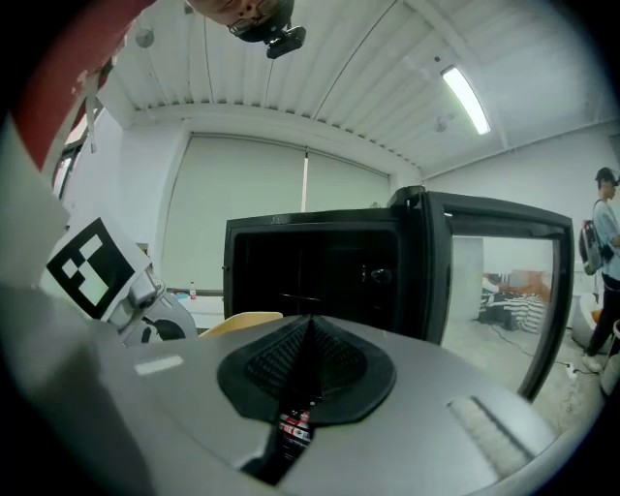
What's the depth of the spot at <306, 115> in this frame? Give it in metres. 1.685
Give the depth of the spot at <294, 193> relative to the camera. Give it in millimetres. 1928
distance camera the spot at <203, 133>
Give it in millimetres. 1446
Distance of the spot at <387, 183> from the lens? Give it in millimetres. 2597
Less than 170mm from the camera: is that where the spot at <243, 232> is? No.
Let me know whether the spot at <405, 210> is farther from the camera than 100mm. Yes.
